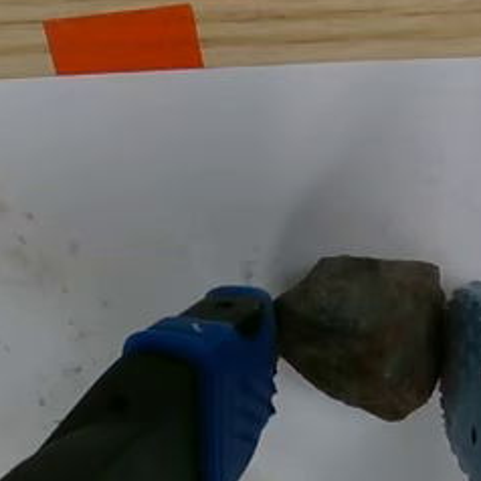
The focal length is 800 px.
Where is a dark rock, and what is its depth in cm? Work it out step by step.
Position in the image: (362, 320)
Edges: (279, 338), (443, 338)
Size in the image = 443 - 279 = 164 px
Real size: about 2.7 cm
Depth = focal length * real size / size in the image = 800 * 2.7 / 164 = 13.2 cm
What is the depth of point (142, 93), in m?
0.108
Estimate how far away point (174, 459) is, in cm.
10.2
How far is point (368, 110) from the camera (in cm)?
10.8
